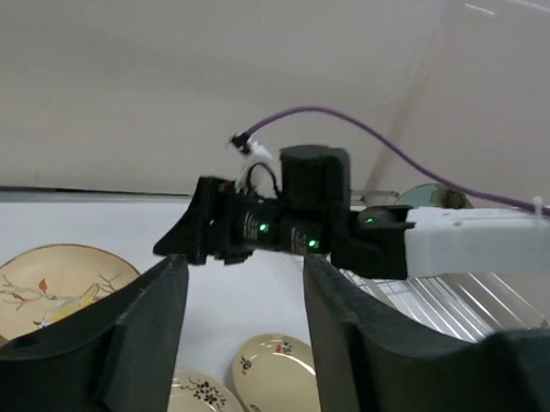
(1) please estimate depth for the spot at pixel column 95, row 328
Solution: 8.0cm
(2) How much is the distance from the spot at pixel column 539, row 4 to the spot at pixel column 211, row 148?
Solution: 78.0cm
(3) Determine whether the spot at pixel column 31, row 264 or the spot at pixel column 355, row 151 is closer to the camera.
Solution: The spot at pixel column 31, row 264
